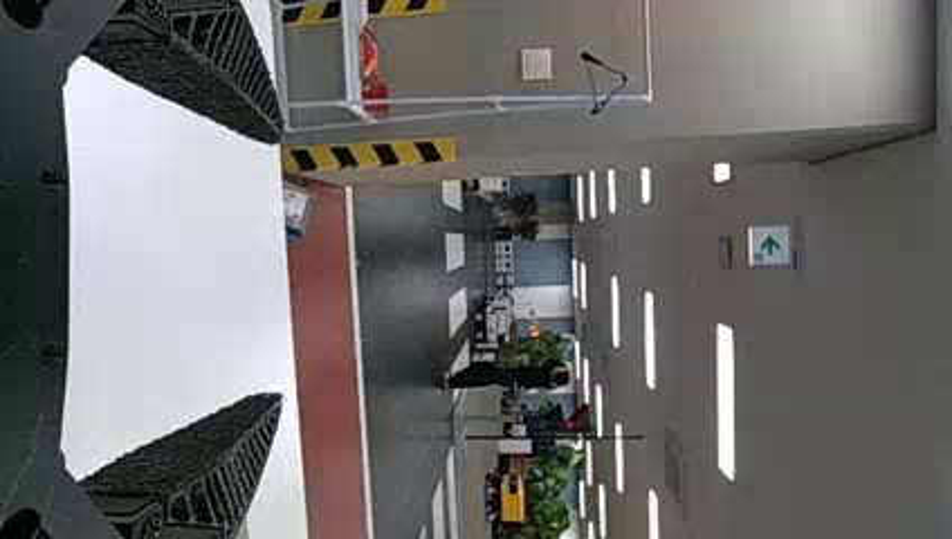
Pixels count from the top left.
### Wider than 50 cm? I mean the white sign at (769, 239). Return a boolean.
False

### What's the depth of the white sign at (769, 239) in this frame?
Roughly 2856 mm.

